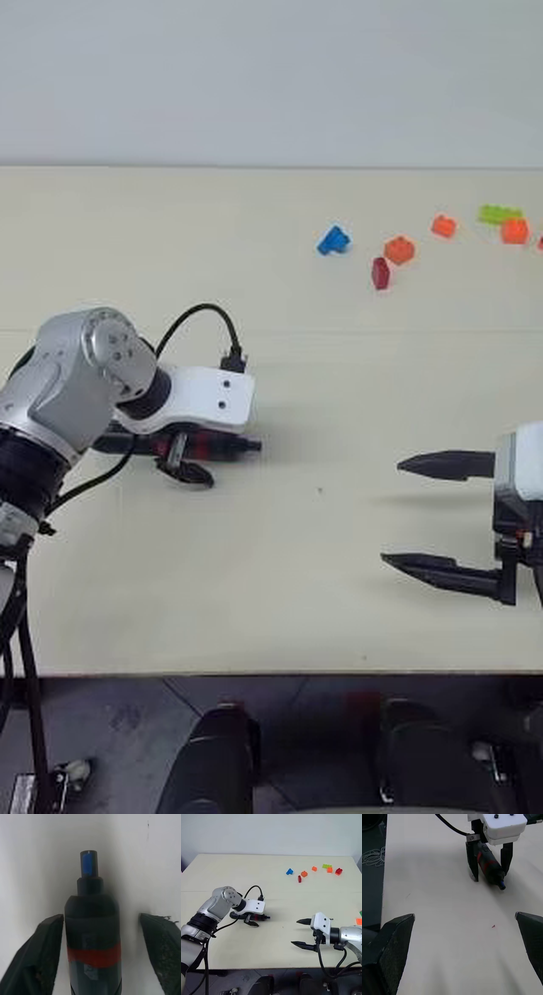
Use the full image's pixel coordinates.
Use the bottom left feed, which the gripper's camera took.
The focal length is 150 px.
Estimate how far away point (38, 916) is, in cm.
11.1
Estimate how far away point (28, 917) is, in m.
0.11
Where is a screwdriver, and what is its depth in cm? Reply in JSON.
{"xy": [93, 939], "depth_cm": 8.0}
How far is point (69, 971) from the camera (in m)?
0.09
